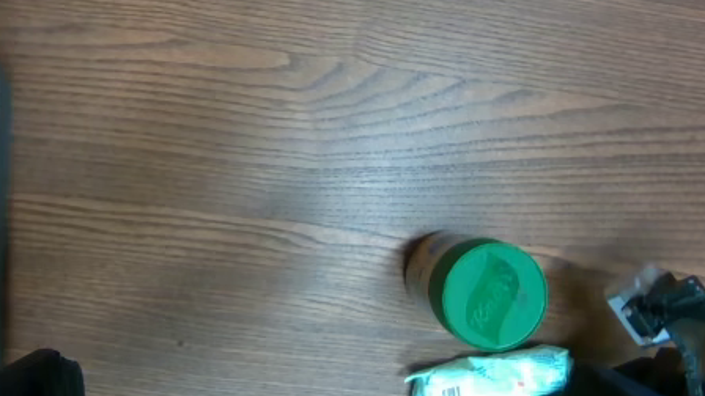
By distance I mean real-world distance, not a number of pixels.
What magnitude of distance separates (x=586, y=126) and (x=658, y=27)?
0.323 feet

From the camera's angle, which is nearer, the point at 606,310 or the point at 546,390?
the point at 546,390

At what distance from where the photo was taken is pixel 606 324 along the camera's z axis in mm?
413

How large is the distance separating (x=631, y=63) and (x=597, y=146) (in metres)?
0.07

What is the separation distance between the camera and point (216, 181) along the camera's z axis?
0.36 metres

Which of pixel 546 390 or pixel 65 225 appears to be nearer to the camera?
pixel 65 225

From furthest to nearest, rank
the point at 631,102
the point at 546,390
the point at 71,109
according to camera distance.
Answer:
1. the point at 631,102
2. the point at 546,390
3. the point at 71,109

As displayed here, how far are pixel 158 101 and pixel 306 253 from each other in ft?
0.50

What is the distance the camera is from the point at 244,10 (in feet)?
1.20

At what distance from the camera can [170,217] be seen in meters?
0.36

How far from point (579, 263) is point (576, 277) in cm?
1.1

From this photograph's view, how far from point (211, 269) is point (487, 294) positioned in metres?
0.19

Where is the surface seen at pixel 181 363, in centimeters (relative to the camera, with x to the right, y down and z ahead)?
(-12.4, 12.1, 36.2)

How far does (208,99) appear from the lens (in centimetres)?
36.1

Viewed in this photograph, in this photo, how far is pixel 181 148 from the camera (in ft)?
1.18

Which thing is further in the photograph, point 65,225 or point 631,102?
point 631,102

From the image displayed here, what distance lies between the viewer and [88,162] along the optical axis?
34.9cm

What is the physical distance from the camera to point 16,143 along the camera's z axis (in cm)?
34.1

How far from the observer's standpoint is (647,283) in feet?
1.06

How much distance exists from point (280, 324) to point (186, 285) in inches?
2.93

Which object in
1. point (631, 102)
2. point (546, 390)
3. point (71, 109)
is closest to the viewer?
point (71, 109)

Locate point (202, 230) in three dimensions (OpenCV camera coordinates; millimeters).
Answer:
(-109, 23, 362)

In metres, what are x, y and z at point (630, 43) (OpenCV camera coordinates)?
(0.215, -0.121, 0.411)
